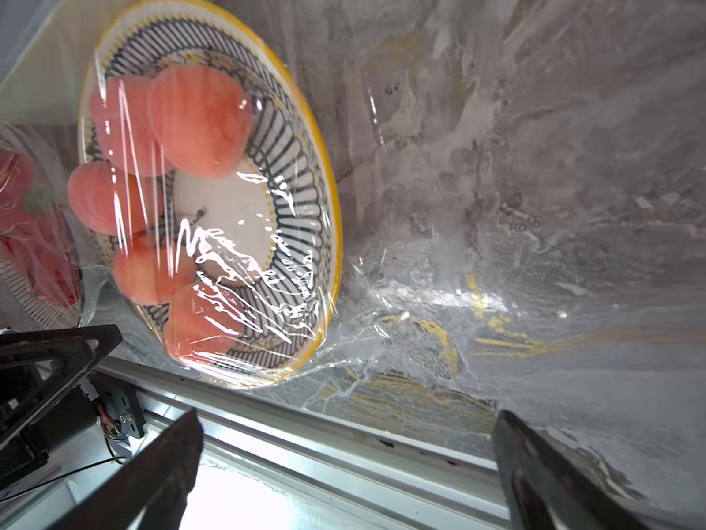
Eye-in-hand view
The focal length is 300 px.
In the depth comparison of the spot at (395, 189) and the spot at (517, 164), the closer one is the spot at (517, 164).
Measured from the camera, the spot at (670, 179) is 11.1 centimeters away.
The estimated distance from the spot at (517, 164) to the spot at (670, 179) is 5.0 centimeters.
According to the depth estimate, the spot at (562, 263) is 13.2 centimeters from the camera.
